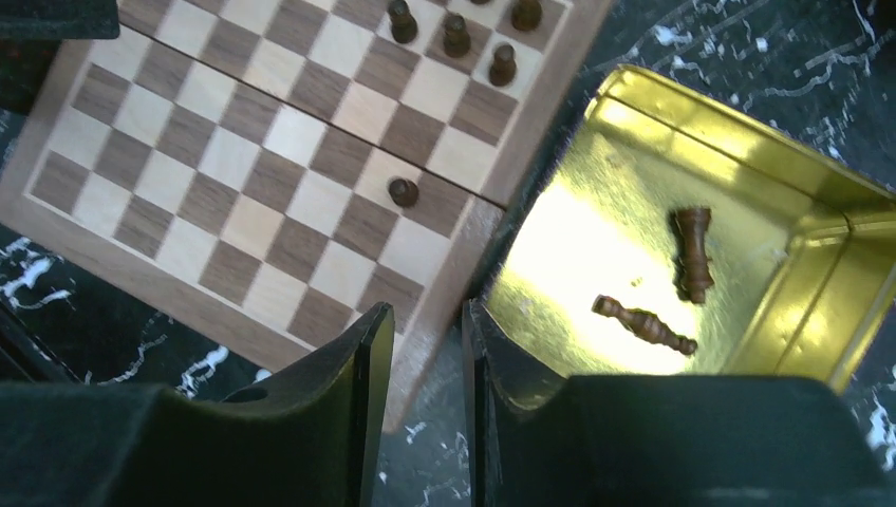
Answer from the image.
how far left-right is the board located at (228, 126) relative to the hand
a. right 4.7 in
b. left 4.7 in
b
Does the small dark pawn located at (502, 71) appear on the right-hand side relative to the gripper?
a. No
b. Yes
b
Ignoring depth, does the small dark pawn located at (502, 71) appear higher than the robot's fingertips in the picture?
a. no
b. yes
b
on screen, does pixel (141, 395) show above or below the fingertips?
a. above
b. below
b
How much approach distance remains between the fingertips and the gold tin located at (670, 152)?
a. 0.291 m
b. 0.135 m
b
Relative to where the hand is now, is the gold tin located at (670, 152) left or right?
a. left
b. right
b
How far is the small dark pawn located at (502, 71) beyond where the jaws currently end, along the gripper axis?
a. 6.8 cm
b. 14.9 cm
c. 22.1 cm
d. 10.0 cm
b
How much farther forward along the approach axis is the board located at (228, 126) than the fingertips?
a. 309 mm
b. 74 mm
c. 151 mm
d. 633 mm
c
